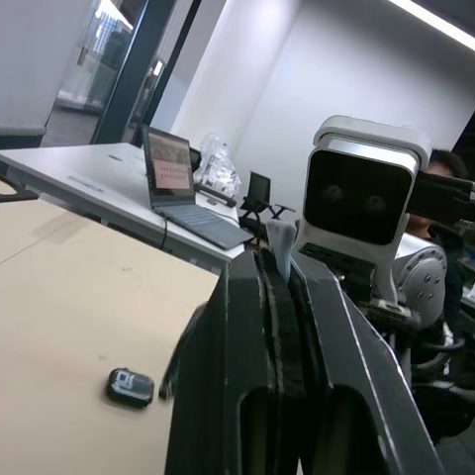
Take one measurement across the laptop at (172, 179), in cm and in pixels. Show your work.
True size: about 38.0 cm
Edges: (143, 136), (220, 247)
Size in the image = sqrt((220 - 143)^2 + (247 - 136)^2) = 135 px
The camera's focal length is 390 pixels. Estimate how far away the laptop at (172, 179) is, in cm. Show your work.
Depth = focal length * true size / size in the image = 390 * 38.0 / 135 = 109.8 cm
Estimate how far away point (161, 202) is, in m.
1.082
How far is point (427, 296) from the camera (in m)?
0.241
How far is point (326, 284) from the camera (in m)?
0.074
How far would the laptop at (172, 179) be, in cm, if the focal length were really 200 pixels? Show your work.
Depth = focal length * true size / size in the image = 200 * 38.0 / 135 = 56.3 cm
